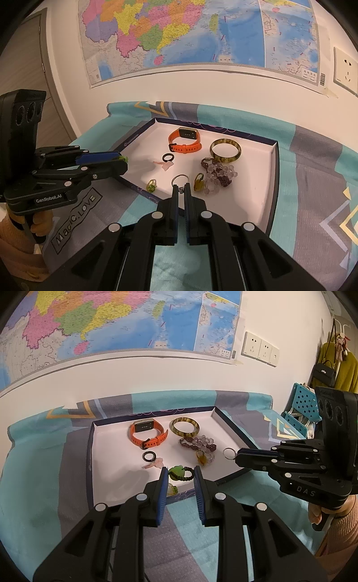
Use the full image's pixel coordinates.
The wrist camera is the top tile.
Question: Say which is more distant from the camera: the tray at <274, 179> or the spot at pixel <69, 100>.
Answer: I think the spot at pixel <69, 100>.

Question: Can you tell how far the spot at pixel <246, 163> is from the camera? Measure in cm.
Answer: Estimated at 22.7 centimetres.

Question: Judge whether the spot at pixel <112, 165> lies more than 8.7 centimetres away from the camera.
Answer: Yes.

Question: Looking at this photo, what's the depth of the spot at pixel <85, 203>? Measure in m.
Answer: It's roughly 0.204 metres from the lens.

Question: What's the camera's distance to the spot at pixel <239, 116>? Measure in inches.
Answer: 11.6 inches, roughly.

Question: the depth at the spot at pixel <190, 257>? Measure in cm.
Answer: Looks like 13.2 centimetres.

